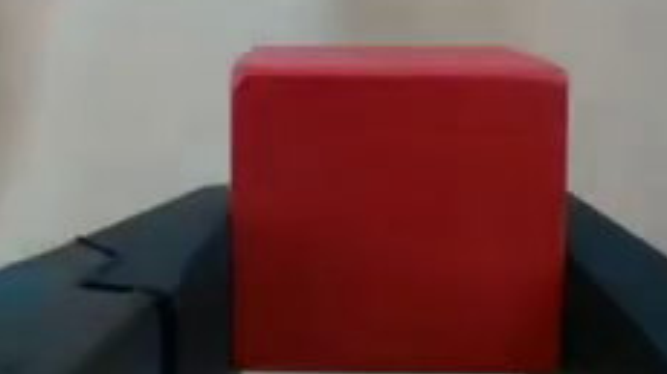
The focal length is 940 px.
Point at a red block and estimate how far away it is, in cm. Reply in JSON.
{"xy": [398, 210], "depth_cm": 8.2}
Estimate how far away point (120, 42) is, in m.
0.223
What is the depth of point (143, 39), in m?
0.220
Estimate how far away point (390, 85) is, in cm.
8.2
